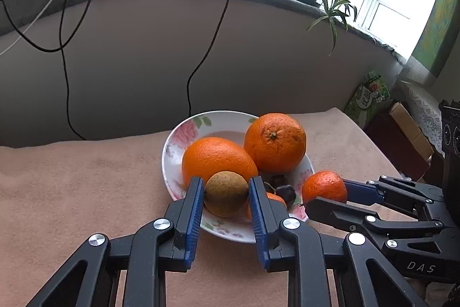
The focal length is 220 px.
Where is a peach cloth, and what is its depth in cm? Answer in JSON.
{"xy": [90, 191], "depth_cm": 18.7}
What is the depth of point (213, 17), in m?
0.34
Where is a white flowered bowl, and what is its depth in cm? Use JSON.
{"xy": [229, 125], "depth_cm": 28.9}
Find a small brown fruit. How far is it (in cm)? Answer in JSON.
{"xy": [225, 195], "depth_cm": 11.3}
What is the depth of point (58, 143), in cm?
21.5
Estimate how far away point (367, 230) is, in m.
0.10
